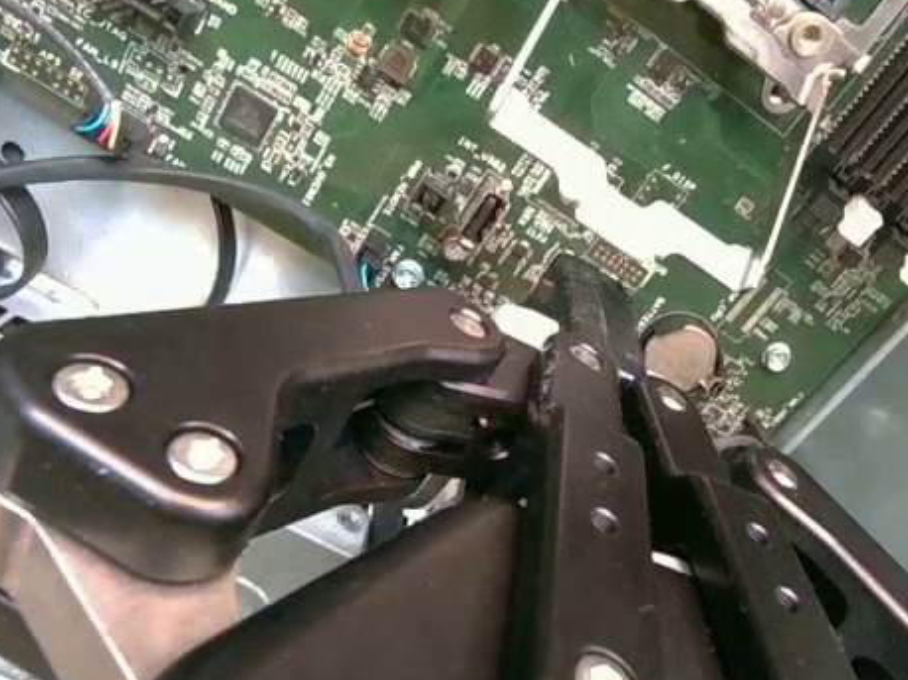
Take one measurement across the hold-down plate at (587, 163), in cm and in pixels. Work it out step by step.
True size ~ 7.8 cm
Edge pixels: (492, 117), (742, 289)
Size in pixels = sqrt((742 - 492)**2 + (289 - 117)**2) = 303 px
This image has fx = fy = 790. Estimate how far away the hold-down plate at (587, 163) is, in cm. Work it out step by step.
Distance from the camera = focal length * true size / size in pixels = 790 * 7.8 / 303 = 20.3 cm
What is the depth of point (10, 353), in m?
0.067
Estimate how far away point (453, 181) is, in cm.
19.4
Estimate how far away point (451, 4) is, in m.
0.176
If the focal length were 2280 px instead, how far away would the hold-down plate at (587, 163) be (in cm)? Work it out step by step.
Distance from the camera = focal length * true size / size in pixels = 2280 * 7.8 / 303 = 58.7 cm
